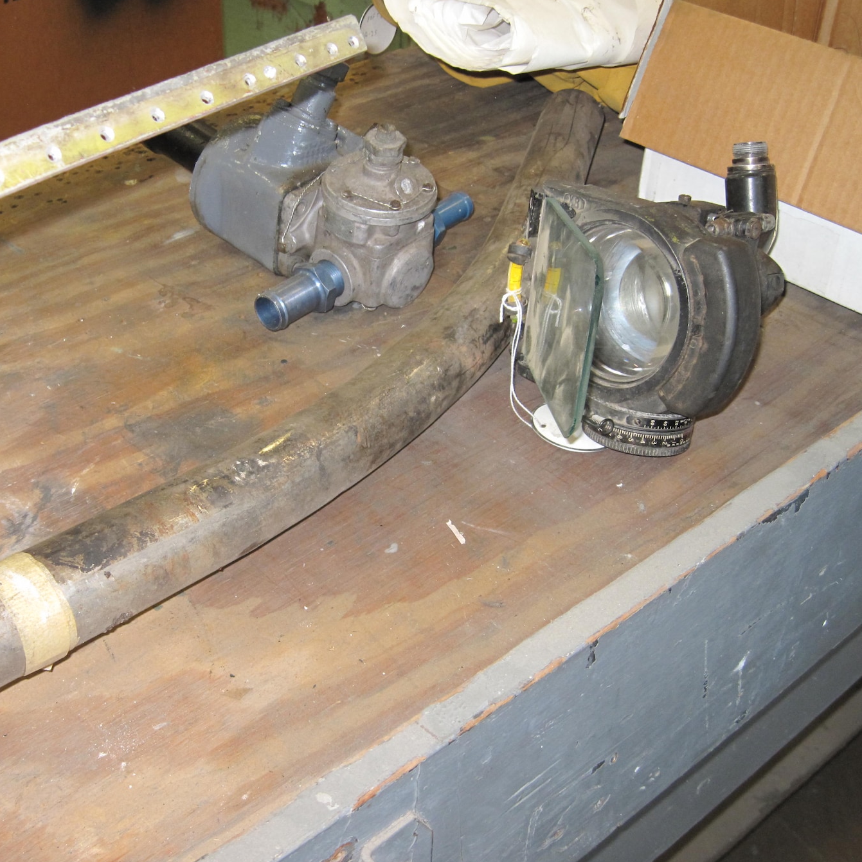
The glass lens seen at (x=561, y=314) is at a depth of 95 centimetres.
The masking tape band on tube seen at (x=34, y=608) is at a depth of 83 centimetres.
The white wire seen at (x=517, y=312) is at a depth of 105 centimetres.
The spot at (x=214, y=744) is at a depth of 84 centimetres.
